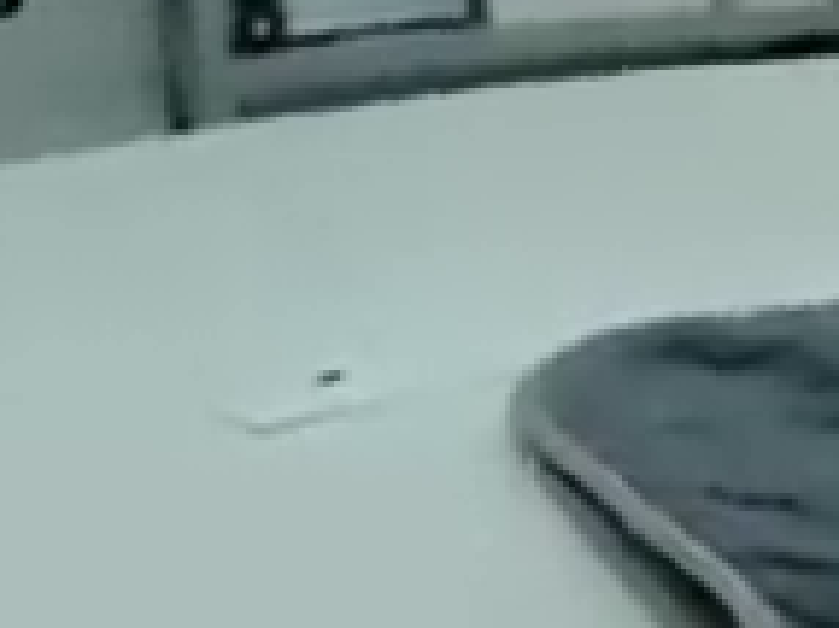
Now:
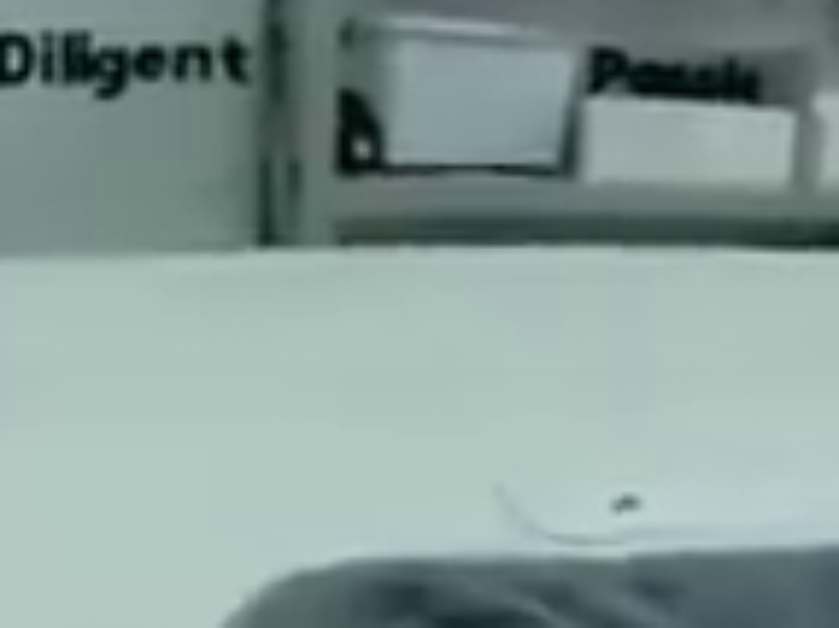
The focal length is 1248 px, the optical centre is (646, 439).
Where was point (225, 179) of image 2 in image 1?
[130, 76]
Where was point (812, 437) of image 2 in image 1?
[594, 267]
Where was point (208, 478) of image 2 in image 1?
out of view
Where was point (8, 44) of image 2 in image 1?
out of view
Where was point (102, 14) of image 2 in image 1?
out of view
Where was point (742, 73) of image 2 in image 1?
out of view
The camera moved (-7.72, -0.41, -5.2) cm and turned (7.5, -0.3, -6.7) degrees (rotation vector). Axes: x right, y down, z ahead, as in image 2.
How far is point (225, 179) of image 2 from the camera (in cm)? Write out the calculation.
In image 1: (130, 76)
Lens distortion: too large to triangulate
Depth ≈ 242.5 cm
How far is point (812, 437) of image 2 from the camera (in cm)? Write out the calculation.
In image 1: (594, 267)
Lens distortion: small
Without the rotation = (594, 267) rotated by (-7.5, 0.3, 6.7) degrees = (612, 427)
Parallax in x = 612 − 812 = -200 px
Pixels from centre = 612 − 646 = -34 px
Depth = (focal length × move right − pixels from centre × move ahead) / parallax = (1248 × (-7.72) − (-34) × (-5.2)) / (-200) = (-9634.56 − 176.8) / (-200) = -9811.36 / (-200) = 49.1 cm
